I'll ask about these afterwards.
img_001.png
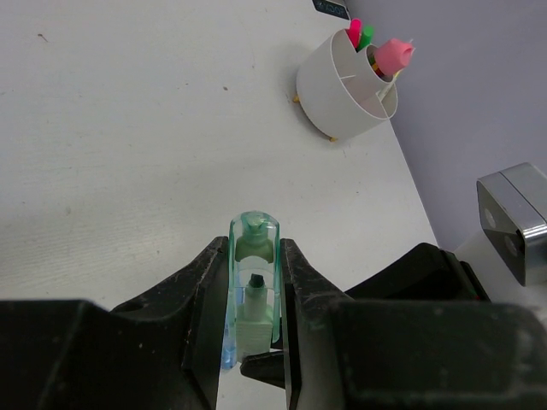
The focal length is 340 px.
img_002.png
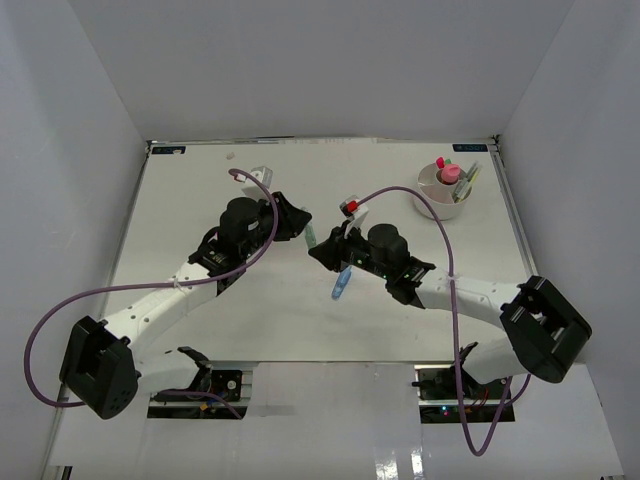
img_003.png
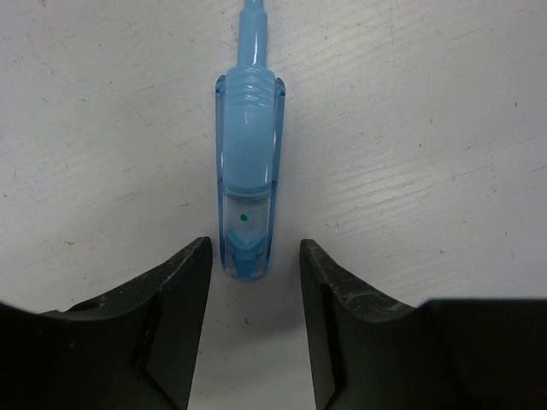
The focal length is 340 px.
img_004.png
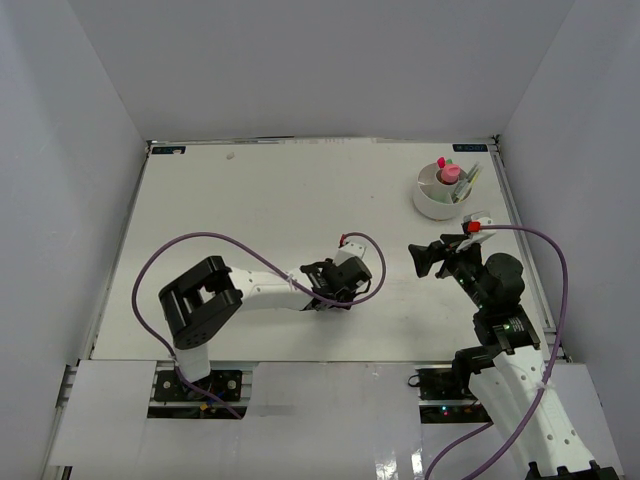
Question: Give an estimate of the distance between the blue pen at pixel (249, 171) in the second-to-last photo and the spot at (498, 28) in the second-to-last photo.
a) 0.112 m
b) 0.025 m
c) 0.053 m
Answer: a

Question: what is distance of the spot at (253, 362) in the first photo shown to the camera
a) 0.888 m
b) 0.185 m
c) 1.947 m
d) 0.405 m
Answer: b

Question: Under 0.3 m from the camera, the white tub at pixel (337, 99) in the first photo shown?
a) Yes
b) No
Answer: b

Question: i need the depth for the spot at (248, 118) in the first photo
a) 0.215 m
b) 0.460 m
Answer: b

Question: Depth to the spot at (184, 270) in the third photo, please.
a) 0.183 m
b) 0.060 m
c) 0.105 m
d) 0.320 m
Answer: c

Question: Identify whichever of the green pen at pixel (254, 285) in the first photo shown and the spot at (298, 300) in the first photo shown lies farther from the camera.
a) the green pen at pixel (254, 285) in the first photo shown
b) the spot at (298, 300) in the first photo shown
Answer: a

